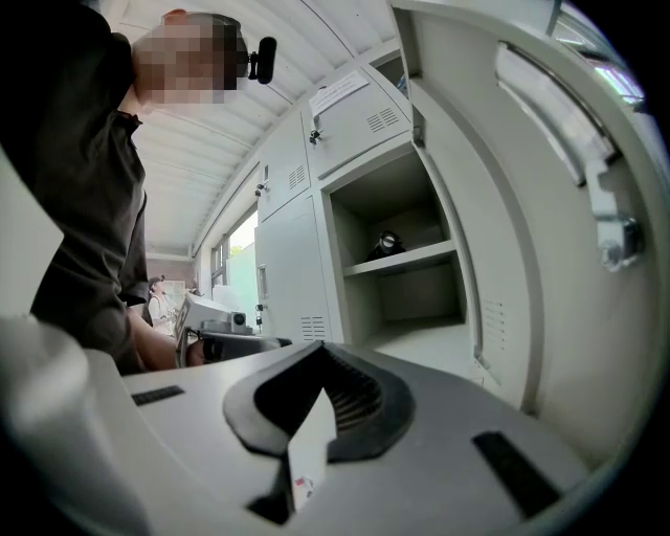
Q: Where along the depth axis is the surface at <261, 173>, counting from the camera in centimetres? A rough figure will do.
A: Roughly 61 centimeters
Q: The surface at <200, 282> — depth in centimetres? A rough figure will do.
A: Roughly 301 centimeters
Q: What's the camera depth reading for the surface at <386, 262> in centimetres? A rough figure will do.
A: Roughly 34 centimeters
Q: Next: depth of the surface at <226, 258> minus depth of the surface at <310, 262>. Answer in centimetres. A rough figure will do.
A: Roughly 239 centimeters
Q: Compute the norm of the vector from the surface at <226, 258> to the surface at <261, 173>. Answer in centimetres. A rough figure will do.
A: Roughly 282 centimeters
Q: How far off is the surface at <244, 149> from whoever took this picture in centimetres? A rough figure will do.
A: Roughly 150 centimeters
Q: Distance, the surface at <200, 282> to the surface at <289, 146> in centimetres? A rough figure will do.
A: Roughly 391 centimeters
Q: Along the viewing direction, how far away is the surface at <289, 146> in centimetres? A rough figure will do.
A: Roughly 50 centimeters
